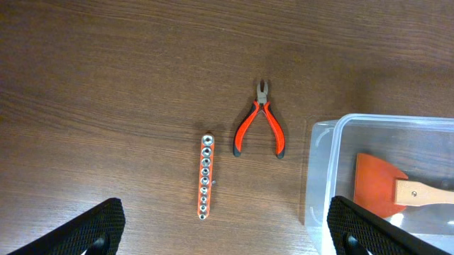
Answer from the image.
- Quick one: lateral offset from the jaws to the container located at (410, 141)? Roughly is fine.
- 27 centimetres to the right.
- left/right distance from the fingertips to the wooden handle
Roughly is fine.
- 27 centimetres to the right, approximately.
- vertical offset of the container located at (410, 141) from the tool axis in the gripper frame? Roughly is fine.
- It's 9 centimetres down.
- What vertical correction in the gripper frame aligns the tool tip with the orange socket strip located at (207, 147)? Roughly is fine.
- You'd move 9 centimetres down.
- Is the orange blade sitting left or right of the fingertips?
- The orange blade? right.
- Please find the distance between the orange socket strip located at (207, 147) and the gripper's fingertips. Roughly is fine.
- It measures 22 centimetres.
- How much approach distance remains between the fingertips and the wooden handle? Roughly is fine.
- The wooden handle: 18 centimetres.
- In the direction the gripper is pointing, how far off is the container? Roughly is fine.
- That'd be 22 centimetres.
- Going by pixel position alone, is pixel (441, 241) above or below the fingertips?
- Pixel (441, 241) appears below the fingertips in the 2D image.
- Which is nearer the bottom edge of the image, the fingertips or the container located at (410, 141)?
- The fingertips are nearer the bottom of the image than the container located at (410, 141).
